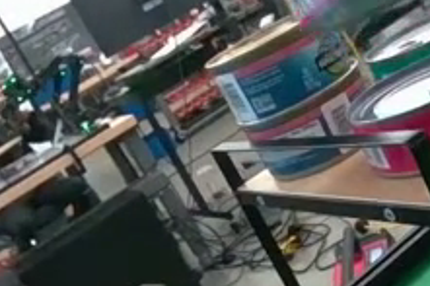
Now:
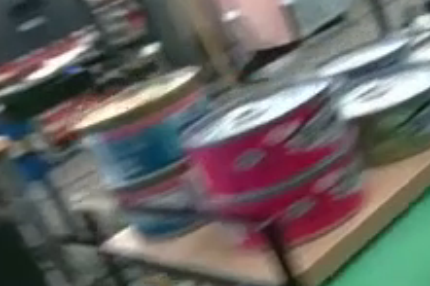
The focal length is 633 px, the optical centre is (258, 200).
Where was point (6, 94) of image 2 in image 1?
[132, 74]
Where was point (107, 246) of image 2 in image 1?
[246, 187]
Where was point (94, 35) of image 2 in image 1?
[209, 12]
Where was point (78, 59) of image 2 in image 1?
[197, 35]
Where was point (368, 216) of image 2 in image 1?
out of view
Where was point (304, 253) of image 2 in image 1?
out of view
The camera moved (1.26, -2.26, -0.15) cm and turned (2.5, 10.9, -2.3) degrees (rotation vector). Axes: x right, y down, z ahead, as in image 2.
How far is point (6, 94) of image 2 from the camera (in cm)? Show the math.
Match in image 1: (132, 74)
Lens distortion: small
With the camera's turn undone = (132, 74) rotated by (-2.5, -10.9, 2.3) degrees = (7, 88)
Parallax in y = 88 − 94 = -6 px, too small to triangulate
Depth ≈ 304.2 cm
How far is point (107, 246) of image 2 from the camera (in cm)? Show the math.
Match in image 1: (246, 187)
Lens distortion: small
With the camera's turn undone = (246, 187) rotated by (-2.5, -10.9, 2.3) degrees = (124, 212)
Parallax in y = 212 − 246 = -34 px
Pixels from centre = 212 − 200 = 12 px
Depth = (focal length × move down − pixels from centre × move ahead) / parallax = (633 × (-2.26) − 12 × (-0.15)) / (-34) = (-1430.58 − (-1.8)) / (-34) = -1428.78 / (-34) = 42.0 cm
